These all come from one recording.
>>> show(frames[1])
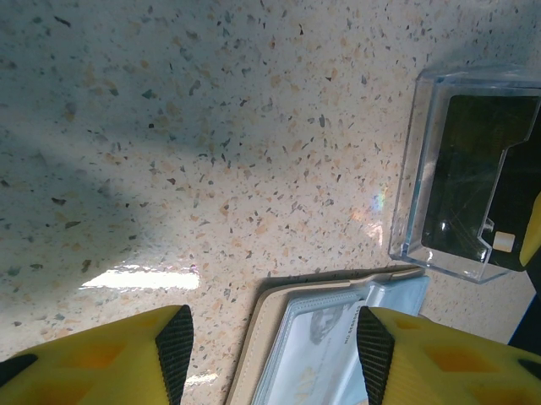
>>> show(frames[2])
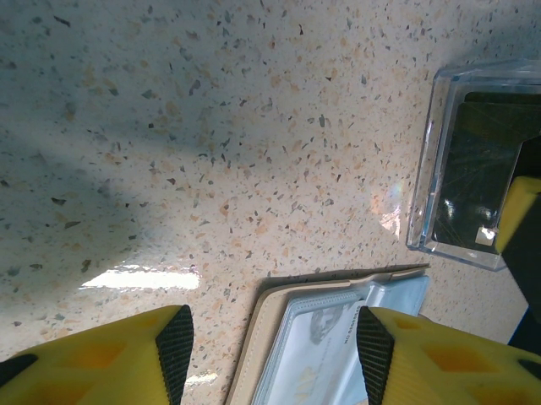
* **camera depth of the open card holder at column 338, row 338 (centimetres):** 17.8
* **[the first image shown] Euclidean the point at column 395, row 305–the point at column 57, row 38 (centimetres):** 21.4
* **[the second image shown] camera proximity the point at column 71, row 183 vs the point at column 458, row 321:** point at column 71, row 183
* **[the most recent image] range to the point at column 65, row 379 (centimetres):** 5.6
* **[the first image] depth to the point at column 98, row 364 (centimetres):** 7.0
